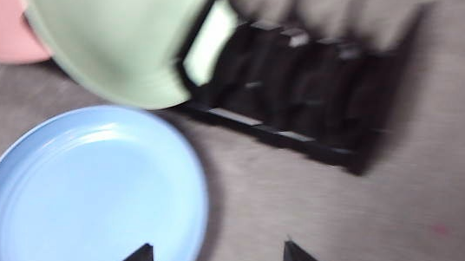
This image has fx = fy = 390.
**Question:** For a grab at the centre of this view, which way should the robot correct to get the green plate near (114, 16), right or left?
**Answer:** left

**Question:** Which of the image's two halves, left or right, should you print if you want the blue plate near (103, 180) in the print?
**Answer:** left

